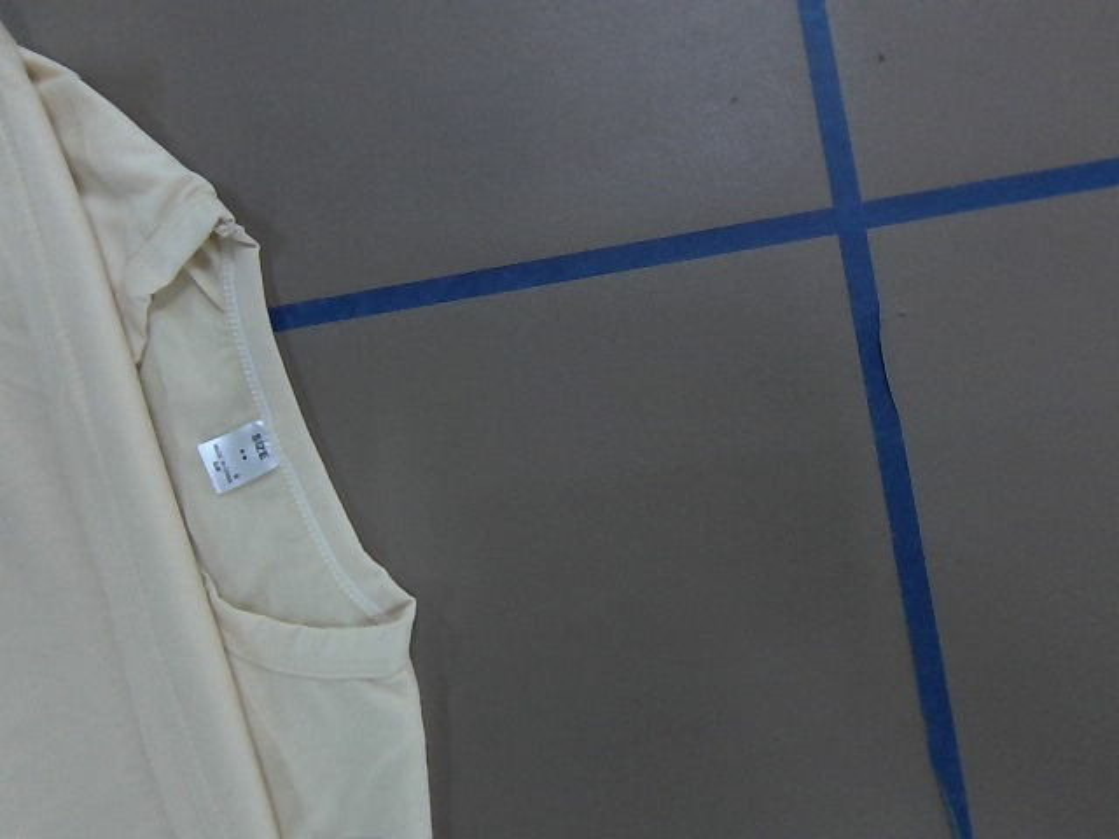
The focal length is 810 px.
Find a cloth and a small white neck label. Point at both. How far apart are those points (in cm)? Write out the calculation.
Cloth: at (207, 672), depth: about 29.6 cm
Small white neck label: at (238, 455), depth: about 30.7 cm
Offset across the image: about 7.9 cm
Depth offset = 30.7 - 29.6 = 1.1 cm
Total distance = sqrt(offset across the image^2 + depth offset^2) = sqrt(7.9^2 + 1.1^2) = 8.0 cm
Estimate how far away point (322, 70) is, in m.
0.317
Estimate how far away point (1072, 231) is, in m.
0.284
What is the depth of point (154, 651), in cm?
29.9
